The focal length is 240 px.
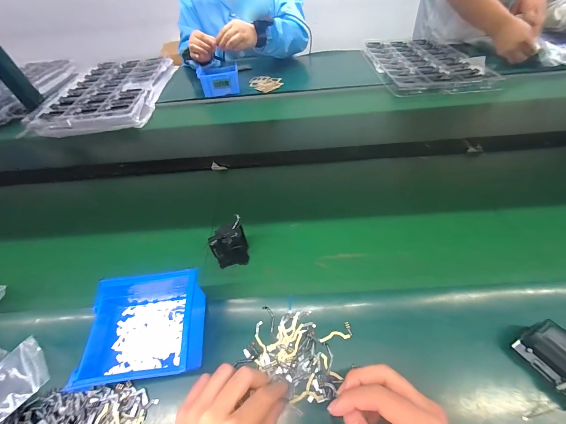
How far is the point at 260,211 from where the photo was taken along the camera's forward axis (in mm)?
573

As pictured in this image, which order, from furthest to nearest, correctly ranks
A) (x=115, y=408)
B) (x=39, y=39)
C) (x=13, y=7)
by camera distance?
(x=39, y=39)
(x=13, y=7)
(x=115, y=408)

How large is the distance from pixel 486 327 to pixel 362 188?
33.7 centimetres

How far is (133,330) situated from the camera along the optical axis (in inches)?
12.65

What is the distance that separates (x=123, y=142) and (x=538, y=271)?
1.100 meters

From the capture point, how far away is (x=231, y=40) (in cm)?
72.8

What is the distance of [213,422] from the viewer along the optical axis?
0.207 metres

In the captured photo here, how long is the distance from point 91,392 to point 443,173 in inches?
28.41

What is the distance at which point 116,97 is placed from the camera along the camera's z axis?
29.74 inches

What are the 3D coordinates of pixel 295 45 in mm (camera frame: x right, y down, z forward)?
(45, -597, 868)

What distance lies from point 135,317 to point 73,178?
399 mm

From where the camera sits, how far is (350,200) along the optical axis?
1.909 feet

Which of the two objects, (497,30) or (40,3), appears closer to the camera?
(497,30)

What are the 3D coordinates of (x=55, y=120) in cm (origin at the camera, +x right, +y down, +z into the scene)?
(-63.2, -25.5, 67.6)

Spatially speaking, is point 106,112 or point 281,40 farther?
point 281,40

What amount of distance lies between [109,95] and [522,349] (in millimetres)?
1072

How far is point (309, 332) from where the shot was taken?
30.7 centimetres

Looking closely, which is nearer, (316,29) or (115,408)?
(115,408)

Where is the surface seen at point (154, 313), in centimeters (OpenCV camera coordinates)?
(-17.4, 13.8, 33.1)

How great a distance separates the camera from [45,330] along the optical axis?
13.35 inches

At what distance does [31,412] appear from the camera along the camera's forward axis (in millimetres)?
277

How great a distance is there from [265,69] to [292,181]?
657 millimetres

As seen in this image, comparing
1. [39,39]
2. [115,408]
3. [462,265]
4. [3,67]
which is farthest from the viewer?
[39,39]
